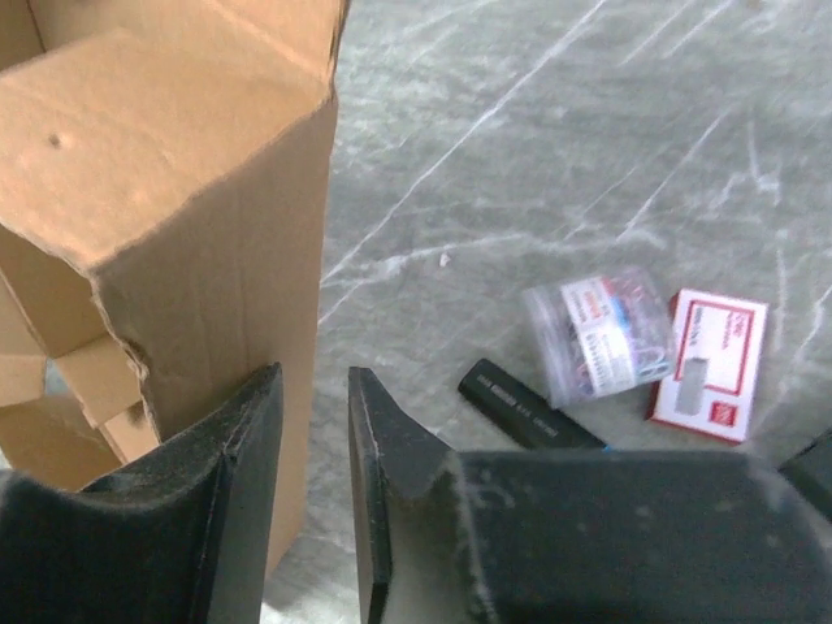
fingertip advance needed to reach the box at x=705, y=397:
55 mm
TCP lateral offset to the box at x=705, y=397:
176 mm to the right
